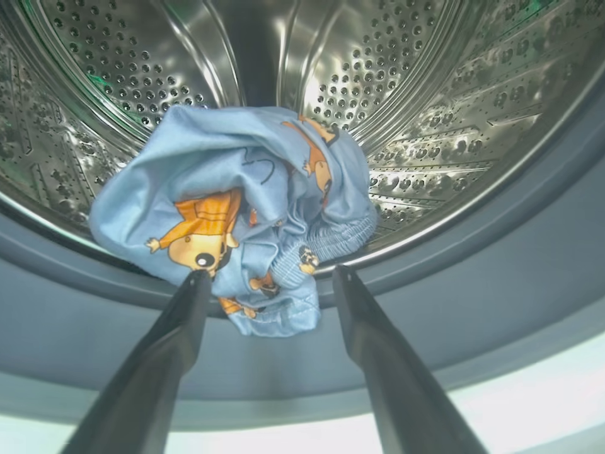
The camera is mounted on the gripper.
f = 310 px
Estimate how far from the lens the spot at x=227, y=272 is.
14.0cm.

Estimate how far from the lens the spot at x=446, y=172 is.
32.9cm.

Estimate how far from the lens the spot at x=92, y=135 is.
34.3cm.

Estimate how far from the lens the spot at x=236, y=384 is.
13.4cm.

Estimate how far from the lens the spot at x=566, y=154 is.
14.4cm.

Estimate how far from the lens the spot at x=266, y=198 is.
12.5cm.

